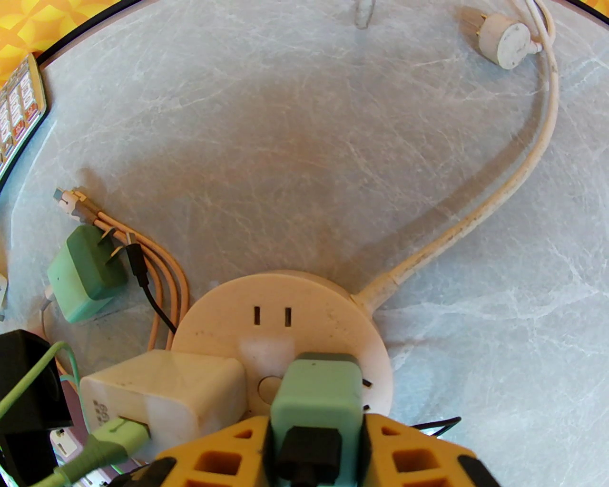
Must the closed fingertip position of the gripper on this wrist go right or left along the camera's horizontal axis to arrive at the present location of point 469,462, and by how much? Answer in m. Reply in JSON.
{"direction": "right", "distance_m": 0.038}

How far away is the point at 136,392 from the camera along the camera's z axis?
7.8 cm

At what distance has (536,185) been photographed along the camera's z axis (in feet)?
0.47

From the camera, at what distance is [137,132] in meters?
0.16

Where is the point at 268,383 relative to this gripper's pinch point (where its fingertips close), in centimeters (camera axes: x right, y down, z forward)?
(-1.8, 0.1, 3.3)

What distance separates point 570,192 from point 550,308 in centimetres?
7.3

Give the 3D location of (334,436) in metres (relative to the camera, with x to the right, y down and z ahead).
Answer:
(0.007, 0.045, 0.073)

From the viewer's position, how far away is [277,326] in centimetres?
12.3

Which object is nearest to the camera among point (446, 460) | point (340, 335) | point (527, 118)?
point (446, 460)

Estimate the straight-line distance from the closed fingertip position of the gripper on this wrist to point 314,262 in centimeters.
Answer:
8.1

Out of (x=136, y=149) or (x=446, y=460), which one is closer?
(x=446, y=460)

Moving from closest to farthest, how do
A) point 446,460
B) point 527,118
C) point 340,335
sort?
1. point 446,460
2. point 340,335
3. point 527,118

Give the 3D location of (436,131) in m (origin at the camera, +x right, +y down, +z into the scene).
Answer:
(0.068, -0.068, 0.147)

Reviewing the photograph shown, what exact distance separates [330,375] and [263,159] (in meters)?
0.11

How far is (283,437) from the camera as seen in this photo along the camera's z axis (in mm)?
78

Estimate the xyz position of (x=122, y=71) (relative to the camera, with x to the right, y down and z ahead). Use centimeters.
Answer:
(-13.0, -13.3, 16.2)

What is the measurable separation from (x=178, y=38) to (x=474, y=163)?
0.20m

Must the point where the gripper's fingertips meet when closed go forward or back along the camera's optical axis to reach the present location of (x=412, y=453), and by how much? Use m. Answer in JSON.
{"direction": "back", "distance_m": 0.025}

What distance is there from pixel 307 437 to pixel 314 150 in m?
0.13

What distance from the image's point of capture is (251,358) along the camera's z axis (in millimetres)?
123

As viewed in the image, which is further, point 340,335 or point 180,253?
point 180,253

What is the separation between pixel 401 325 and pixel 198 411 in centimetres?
10.6

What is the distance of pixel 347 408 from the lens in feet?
0.25

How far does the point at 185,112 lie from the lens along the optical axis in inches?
6.23

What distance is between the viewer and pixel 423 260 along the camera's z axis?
149 millimetres
